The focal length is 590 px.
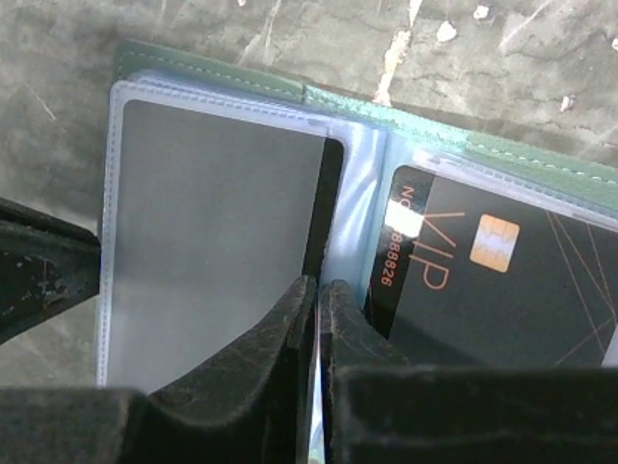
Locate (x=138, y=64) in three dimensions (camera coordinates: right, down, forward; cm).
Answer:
(-4.9, -4.8, 16.9)

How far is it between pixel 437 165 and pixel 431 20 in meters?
0.033

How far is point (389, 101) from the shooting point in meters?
0.138

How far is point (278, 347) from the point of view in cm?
9.7

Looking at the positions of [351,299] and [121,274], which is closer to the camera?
[351,299]

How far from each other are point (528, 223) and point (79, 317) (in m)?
0.157

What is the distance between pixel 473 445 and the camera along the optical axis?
3.2cm

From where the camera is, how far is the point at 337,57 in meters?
0.141

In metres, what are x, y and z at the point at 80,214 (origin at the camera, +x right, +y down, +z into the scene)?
(-0.074, -0.006, 0.195)

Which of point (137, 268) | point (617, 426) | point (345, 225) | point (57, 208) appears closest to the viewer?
point (617, 426)

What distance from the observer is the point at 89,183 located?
7.46 inches

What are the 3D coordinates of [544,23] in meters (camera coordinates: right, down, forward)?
(0.050, -0.044, 0.119)

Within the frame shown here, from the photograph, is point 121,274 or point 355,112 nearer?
point 355,112

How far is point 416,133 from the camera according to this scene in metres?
0.136

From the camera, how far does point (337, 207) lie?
141 mm

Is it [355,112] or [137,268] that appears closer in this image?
[355,112]

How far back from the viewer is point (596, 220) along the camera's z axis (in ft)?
0.378

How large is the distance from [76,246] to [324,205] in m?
0.068

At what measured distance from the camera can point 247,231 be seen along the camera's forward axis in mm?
150

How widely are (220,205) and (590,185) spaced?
0.287ft

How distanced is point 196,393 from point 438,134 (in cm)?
8.4

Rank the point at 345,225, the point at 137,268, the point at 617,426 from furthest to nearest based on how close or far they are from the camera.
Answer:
the point at 137,268, the point at 345,225, the point at 617,426
